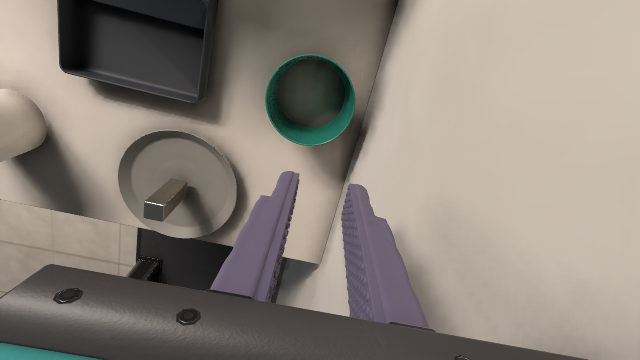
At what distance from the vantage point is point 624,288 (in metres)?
0.086

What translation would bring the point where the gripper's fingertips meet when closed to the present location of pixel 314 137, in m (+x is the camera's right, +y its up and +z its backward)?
(-0.008, 0.068, -0.243)

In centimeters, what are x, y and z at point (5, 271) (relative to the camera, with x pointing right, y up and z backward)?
(-164.6, -47.9, -173.7)

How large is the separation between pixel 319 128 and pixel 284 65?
0.381 ft

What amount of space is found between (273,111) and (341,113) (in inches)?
3.91

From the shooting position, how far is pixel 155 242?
1.371 m

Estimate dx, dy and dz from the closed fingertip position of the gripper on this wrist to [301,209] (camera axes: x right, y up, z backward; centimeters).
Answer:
(-3.1, -3.9, -33.8)

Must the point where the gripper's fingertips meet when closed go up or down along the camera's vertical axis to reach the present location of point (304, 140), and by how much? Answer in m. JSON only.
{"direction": "up", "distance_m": 0.062}

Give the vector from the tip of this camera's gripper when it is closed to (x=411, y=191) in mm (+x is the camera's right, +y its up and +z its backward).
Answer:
(67, 1, -36)

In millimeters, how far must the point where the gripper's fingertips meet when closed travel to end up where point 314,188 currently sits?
325

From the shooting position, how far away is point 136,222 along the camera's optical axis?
55.2 cm

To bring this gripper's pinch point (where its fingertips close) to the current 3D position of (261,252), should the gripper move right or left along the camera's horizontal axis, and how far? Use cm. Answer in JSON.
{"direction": "left", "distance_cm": 2.0}

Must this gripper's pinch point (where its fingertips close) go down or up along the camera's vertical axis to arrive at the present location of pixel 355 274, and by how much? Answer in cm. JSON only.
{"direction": "down", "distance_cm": 2.7}

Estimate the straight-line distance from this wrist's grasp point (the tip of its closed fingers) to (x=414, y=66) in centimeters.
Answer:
17.4

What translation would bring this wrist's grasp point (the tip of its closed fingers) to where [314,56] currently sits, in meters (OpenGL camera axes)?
(-0.007, 0.154, -0.179)

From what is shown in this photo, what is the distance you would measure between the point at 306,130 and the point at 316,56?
0.121 m

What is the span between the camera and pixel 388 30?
1.476ft

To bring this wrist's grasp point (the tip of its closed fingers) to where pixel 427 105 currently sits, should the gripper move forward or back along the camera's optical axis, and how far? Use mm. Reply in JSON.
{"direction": "forward", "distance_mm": 44}

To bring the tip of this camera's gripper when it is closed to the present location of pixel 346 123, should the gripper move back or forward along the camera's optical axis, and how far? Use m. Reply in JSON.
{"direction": "forward", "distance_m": 0.212}

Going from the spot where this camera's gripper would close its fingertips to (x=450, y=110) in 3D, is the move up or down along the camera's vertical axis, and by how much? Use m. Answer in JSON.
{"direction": "up", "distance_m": 0.054}
